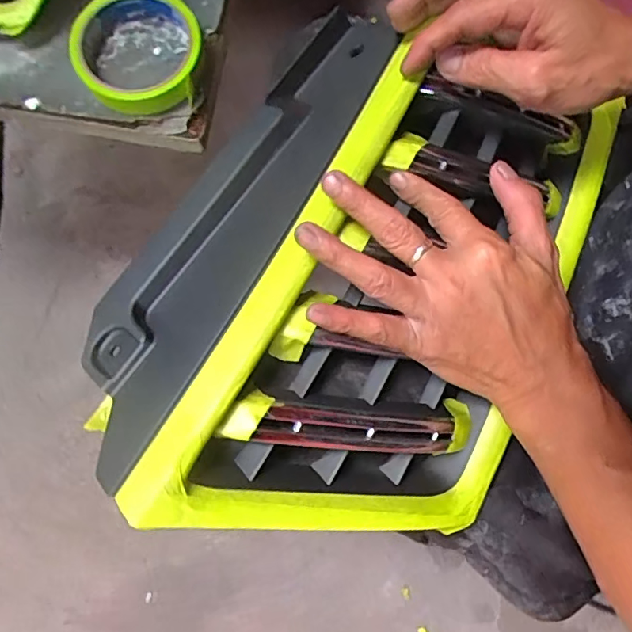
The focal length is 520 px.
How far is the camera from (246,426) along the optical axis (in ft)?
0.891

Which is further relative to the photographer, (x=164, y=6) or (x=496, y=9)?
(x=164, y=6)

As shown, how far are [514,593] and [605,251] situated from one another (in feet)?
0.747

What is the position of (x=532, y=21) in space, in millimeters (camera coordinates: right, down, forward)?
(118, -160, 282)

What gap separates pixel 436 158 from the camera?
325 millimetres

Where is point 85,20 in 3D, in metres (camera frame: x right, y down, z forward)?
(-0.165, -0.212, 0.381)

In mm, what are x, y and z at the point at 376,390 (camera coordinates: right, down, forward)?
(36, 45, 307)

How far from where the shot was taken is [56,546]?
671mm

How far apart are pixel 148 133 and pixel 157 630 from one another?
60.2cm

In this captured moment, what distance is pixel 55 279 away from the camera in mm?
742

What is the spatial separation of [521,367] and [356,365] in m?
0.094

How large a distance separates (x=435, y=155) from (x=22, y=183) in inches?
26.68

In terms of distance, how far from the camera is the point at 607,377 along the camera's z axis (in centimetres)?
29.6

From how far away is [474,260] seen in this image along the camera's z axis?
0.883 ft

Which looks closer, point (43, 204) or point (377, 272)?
point (377, 272)

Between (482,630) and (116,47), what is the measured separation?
76.1 cm

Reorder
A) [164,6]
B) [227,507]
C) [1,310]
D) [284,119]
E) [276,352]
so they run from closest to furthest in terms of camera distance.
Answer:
1. [227,507]
2. [276,352]
3. [284,119]
4. [164,6]
5. [1,310]

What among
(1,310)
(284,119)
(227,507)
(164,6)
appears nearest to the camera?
(227,507)

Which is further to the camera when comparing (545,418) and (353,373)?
(353,373)

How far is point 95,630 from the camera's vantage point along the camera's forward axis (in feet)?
2.128

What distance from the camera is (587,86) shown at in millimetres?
290

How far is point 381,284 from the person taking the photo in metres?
0.267

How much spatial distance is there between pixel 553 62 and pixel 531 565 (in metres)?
0.301
